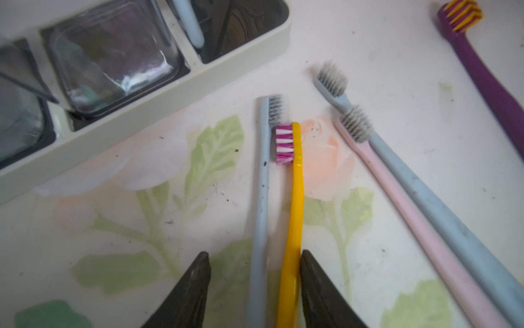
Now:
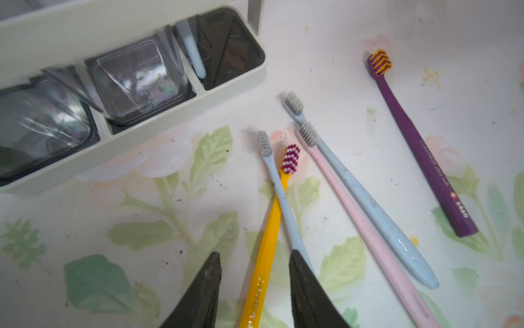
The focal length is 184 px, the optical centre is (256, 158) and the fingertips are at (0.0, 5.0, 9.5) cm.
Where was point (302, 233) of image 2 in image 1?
[348, 274]
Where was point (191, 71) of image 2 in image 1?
[183, 38]
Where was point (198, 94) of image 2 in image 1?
[193, 70]
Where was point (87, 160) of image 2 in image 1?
[41, 167]
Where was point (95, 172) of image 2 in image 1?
[59, 183]
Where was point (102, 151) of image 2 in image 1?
[61, 154]
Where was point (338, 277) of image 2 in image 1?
out of view
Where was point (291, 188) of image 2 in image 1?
[330, 205]
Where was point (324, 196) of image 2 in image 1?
[380, 216]
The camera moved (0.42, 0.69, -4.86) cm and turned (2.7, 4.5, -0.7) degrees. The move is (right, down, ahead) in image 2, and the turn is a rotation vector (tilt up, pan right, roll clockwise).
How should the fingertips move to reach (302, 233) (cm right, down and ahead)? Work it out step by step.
Match in image 1: (348, 274)
Lens distortion: small
With the camera's turn undone = (348, 274) rotated by (-2.7, -4.5, 0.7) degrees = (332, 283)
Parallax in y = 283 - 233 = 50 px
Pixels from centre = 283 - 158 = 125 px
Depth = (focal length * move down - pixels from centre * move ahead) / parallax = (184 * 0.69 - 125 * (-4.86)) / 50 = (126.96 - (-607.5)) / 50 = 734.46 / 50 = 14.7 cm
Right of the camera: about 3.7 cm
Down from the camera: about 5.6 cm
Offset = (right, down, depth) - fingertips = (3.7, 5.6, 14.7) - (0.0, 5.0, 9.5) = (3.7, 0.6, 5.2) cm
Between the fingers? no
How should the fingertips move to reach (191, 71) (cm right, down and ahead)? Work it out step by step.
Match in image 1: (183, 38)
Lens distortion: small
With the camera's turn undone = (183, 38) rotated by (-2.7, -4.5, 0.7) degrees = (170, 45)
Parallax in y = 45 - 71 = -26 px
Pixels from centre = 45 - 158 = -113 px
Depth = (focal length * move down - pixels from centre * move ahead) / parallax = (184 * 0.69 - (-113) * (-4.86)) / (-26) = (126.96 - 549.18) / (-26) = -422.22 / (-26) = 16.2 cm
Right of the camera: about -5.7 cm
Down from the camera: about -7.2 cm
Offset = (right, down, depth) - fingertips = (-5.7, -7.2, 16.2) - (0.0, 5.0, 9.5) = (-5.7, -12.2, 6.7) cm
Between the fingers? no
